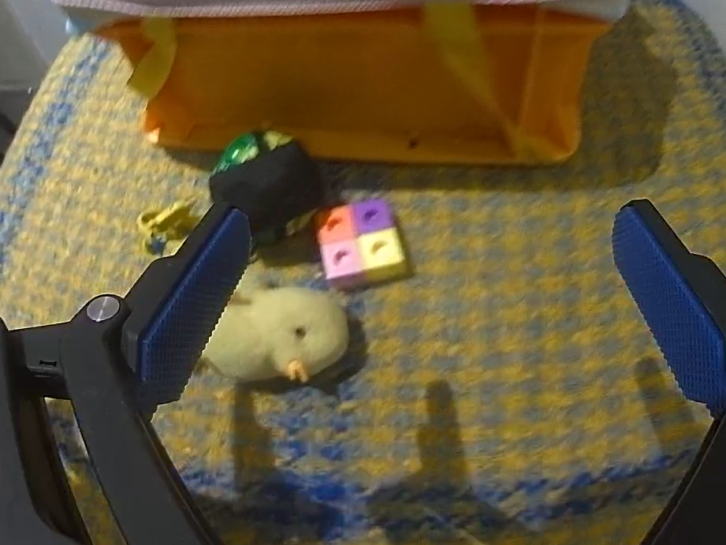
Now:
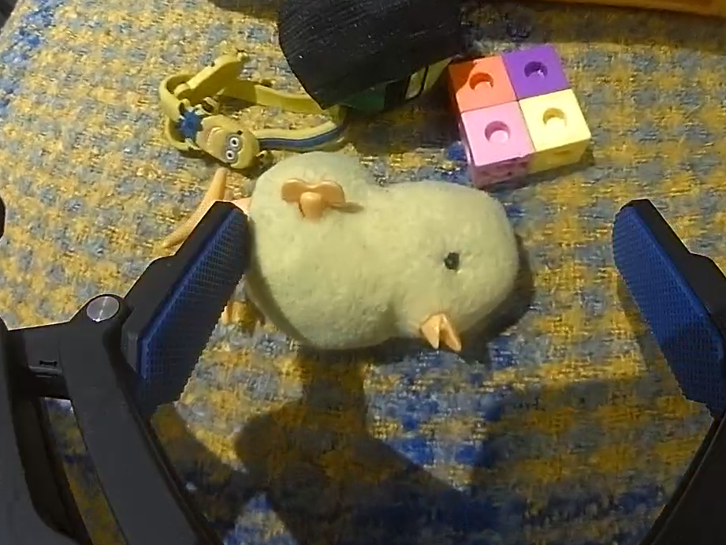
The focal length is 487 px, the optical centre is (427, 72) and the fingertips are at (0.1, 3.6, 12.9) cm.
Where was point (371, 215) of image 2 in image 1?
[256, 306]
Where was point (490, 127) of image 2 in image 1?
[338, 253]
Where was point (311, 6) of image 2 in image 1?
[223, 184]
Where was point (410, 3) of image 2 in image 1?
[282, 182]
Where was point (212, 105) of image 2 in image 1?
[172, 233]
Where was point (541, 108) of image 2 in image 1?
[372, 241]
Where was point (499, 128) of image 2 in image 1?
[344, 254]
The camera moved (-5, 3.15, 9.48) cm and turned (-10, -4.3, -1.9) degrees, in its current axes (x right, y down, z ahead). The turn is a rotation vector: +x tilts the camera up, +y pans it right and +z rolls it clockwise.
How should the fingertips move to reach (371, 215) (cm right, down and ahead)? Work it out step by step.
Same point in image 1: (256, 306)
Lens distortion: too large to triangulate
Estimated depth ≈ 11.1 cm
Right of the camera = (x − centre x) × depth ÷ focal length = (371 − 427) × 11.1 ÷ 487 = -1.3 cm
Down from the camera = (y − centre y) × depth ÷ focal length = (215 − 72) × 11.1 ÷ 487 = 3.3 cm
From the fingertips = (right, down, depth) − fingertips = (-1.3, 3.3, 11.1) − (0.1, 3.6, 12.9) = (-1.4, -0.3, -1.8) cm
Would the fingertips close on that exact spot? yes
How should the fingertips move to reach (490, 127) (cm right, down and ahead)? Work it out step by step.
Same point in image 1: (338, 253)
Lens distortion: too large to triangulate
Estimated depth ≈ 15.6 cm
Right of the camera = (x − centre x) × depth ÷ focal length = (490 − 427) × 15.6 ÷ 487 = 2.0 cm
Down from the camera = (y − centre y) × depth ÷ focal length = (127 − 72) × 15.6 ÷ 487 = 1.8 cm
From the fingertips = (right, down, depth) − fingertips = (2.0, 1.8, 15.6) − (0.1, 3.6, 12.9) = (1.9, -1.8, 2.7) cm
Would the fingertips close on that exact spot? no
